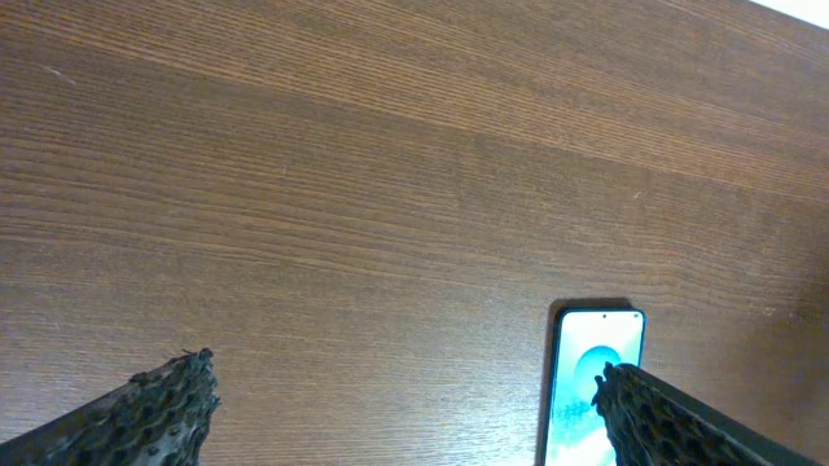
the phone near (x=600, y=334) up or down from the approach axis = down
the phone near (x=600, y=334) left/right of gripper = right
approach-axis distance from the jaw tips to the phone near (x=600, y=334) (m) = 0.181
